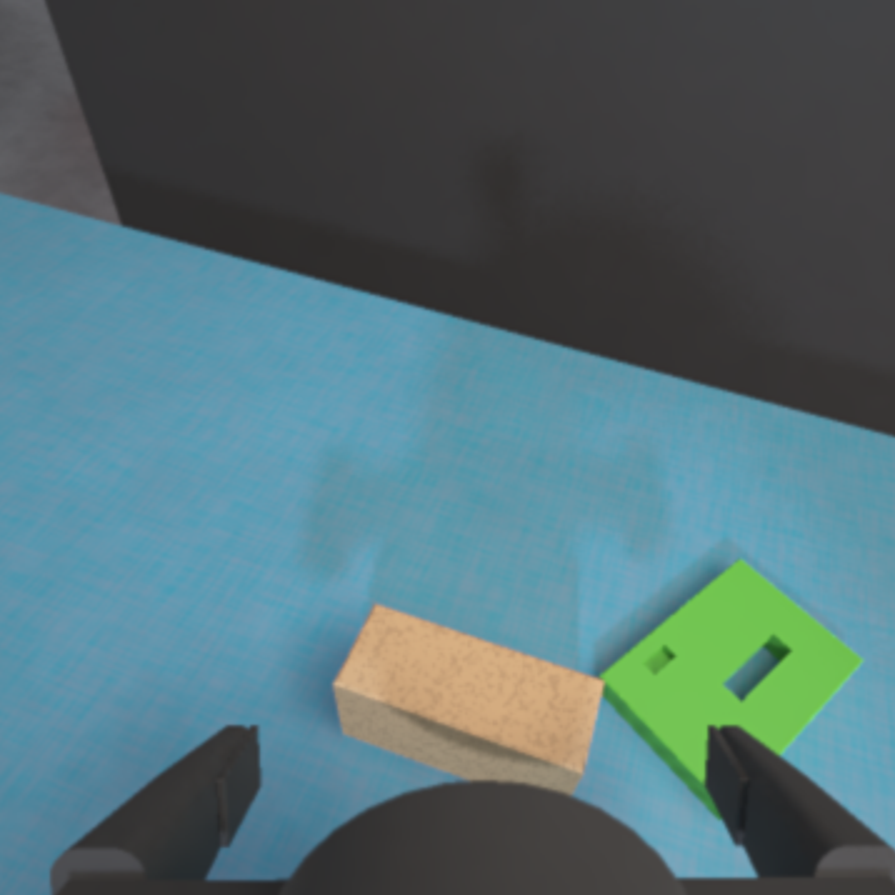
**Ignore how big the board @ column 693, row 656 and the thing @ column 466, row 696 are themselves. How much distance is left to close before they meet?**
about 13 millimetres

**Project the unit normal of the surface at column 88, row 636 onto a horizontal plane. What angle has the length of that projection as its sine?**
about 0 deg

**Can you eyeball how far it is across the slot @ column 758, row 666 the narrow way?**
about 7 millimetres

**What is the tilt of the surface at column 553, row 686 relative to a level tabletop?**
about 0 deg

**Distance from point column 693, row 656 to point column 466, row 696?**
about 80 millimetres

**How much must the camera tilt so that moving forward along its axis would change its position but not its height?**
about 46 deg

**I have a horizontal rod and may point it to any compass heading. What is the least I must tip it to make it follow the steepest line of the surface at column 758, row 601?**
about 0 deg

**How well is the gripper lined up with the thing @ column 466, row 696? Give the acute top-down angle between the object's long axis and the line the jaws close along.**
about 18 deg

